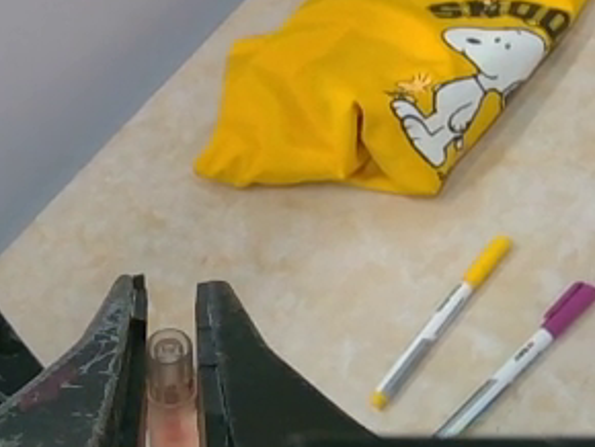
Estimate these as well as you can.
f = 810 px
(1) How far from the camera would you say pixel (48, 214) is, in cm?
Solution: 75.9 centimeters
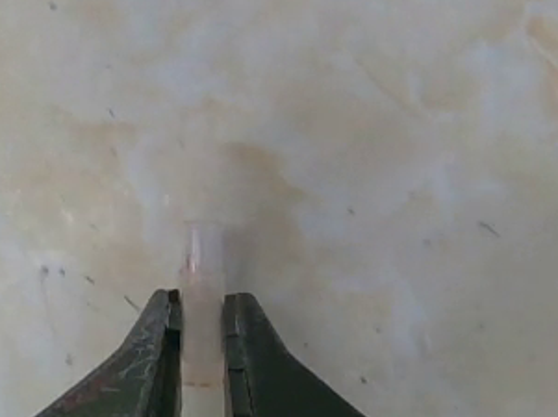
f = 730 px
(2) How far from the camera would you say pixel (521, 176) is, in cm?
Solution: 16.4 centimeters
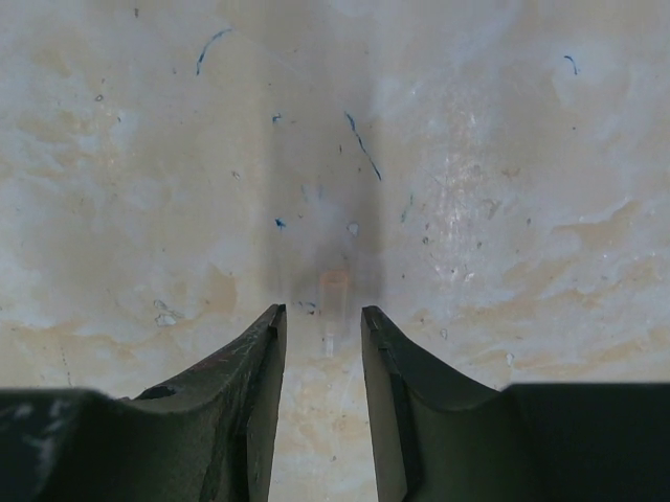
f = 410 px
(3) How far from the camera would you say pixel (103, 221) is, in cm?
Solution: 14.6 centimeters
